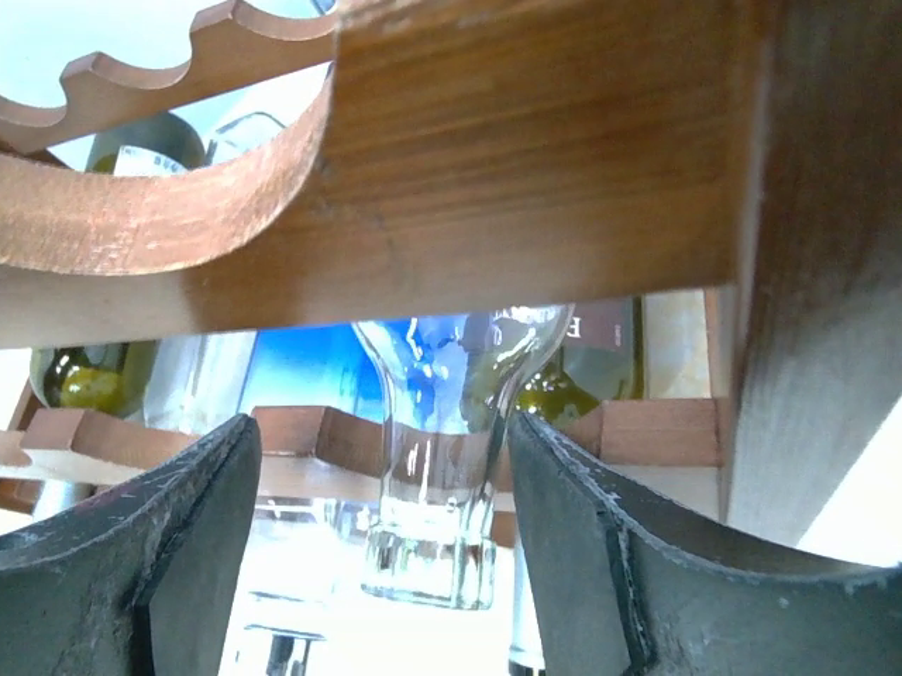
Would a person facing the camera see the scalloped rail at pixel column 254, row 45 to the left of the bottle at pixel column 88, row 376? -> Yes.
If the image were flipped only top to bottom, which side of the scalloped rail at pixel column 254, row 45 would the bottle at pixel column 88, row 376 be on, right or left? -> Left.
